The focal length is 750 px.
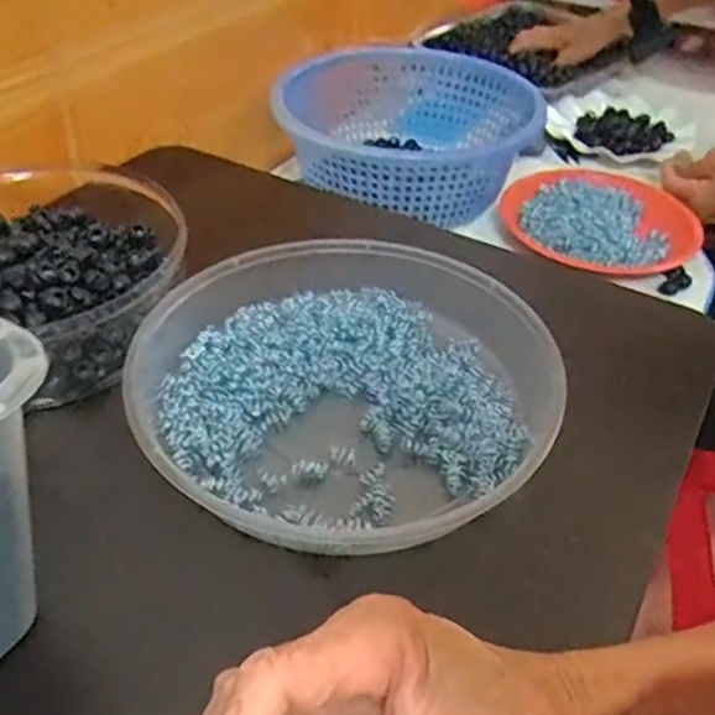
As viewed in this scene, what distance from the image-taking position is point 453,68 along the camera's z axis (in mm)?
904

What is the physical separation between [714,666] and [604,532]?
288mm

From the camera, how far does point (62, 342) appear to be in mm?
437

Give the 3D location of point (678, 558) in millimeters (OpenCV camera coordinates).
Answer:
(456, 286, 1071)

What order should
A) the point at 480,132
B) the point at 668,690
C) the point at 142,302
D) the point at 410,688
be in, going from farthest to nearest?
the point at 480,132 → the point at 142,302 → the point at 668,690 → the point at 410,688

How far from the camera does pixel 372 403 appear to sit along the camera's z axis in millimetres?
430

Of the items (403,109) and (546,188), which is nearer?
(546,188)

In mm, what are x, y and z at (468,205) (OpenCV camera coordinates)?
(114, -156, 773)

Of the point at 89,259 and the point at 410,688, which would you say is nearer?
the point at 410,688

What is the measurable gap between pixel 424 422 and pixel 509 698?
192mm

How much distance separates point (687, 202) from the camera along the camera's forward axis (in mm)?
810

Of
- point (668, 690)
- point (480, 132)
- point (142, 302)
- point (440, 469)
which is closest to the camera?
point (668, 690)

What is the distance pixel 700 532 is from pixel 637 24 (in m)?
0.763

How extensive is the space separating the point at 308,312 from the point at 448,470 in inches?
6.00

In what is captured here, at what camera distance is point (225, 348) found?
457 mm

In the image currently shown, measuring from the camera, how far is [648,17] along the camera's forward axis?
1124mm

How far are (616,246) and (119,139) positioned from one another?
1.549ft

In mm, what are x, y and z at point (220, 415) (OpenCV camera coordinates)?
(-76, 32, 417)

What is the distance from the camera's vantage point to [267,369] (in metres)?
0.441

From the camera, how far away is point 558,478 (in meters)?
0.551

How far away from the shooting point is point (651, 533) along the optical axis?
0.549 meters

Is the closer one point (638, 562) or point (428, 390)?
point (428, 390)

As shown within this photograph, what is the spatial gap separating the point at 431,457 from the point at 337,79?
628 millimetres
